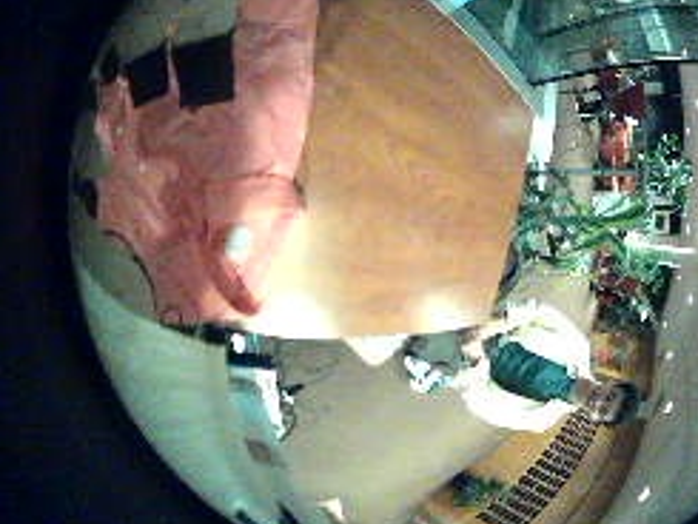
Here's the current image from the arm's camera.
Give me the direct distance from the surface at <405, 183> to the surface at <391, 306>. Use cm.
20.1 cm.
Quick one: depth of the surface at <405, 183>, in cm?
30.5 cm.
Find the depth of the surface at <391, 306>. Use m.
0.365 m.
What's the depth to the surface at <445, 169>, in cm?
31.5 cm.
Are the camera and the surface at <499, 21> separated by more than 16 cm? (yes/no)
Yes.
